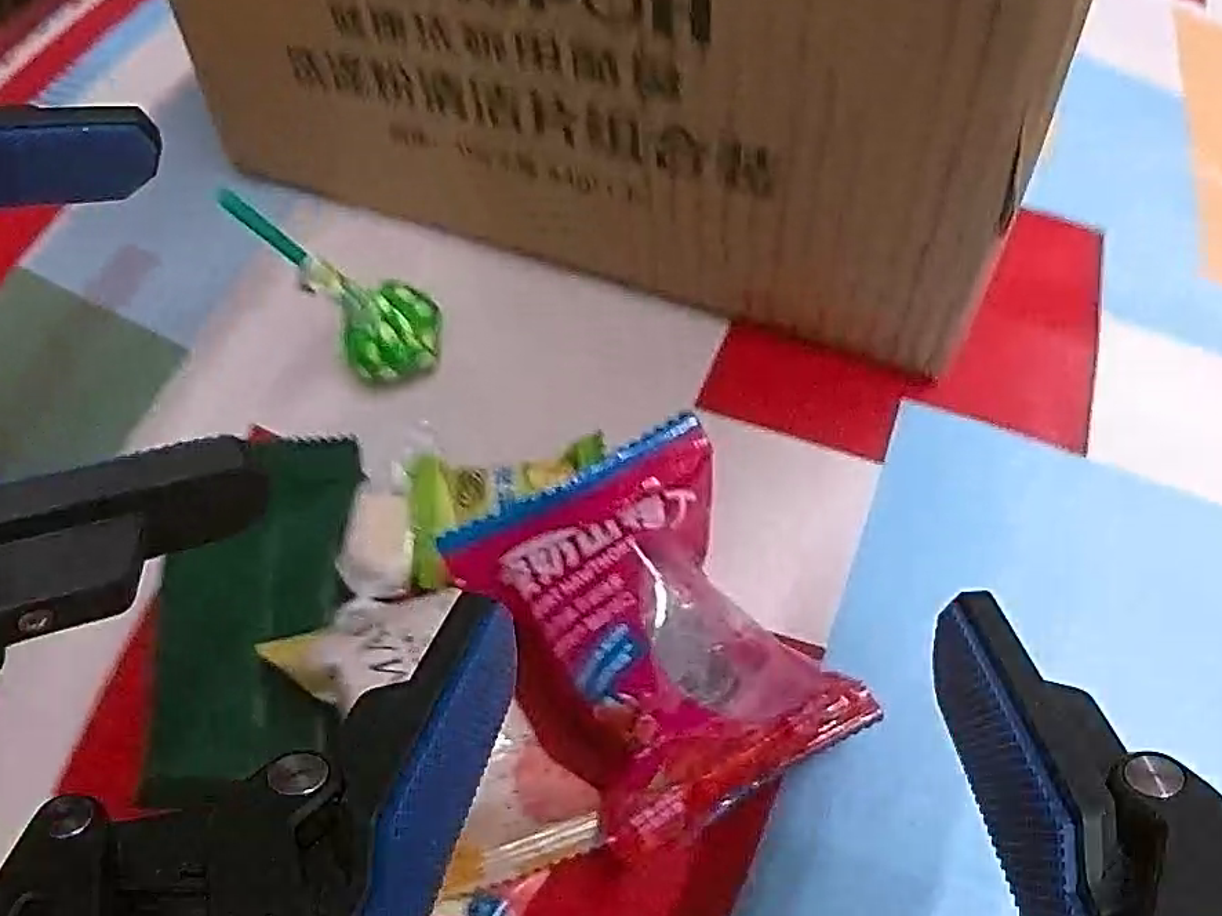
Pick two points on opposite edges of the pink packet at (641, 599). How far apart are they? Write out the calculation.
Actual size: about 6.7 cm
Opposite edges: (571, 480), (753, 790)
Size in the image = sqrt((753 - 571)^2 + (790 - 480)^2) = 359 px
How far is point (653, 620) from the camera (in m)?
0.145
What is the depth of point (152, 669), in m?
0.158
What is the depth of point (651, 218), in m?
0.195
